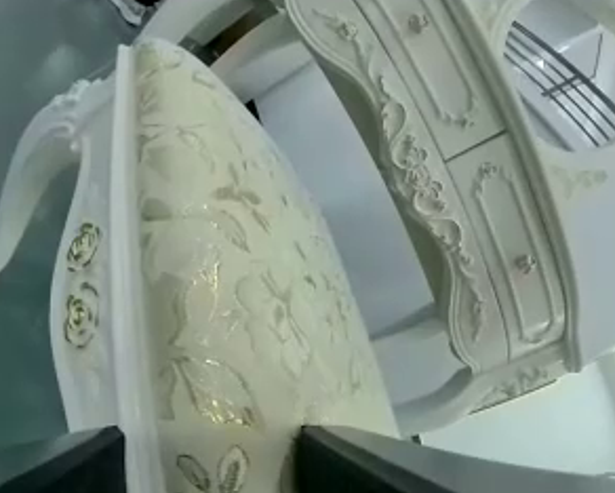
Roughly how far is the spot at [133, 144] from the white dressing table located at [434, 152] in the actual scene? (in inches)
About 22.8 in.
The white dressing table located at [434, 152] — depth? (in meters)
Maybe 0.585 m.
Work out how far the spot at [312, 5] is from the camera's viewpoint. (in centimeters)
Depth: 51.5 cm.
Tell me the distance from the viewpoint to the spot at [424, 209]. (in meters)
It's roughly 0.608 m from the lens.
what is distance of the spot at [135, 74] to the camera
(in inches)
It's about 4.9 in away.
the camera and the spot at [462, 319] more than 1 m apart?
no
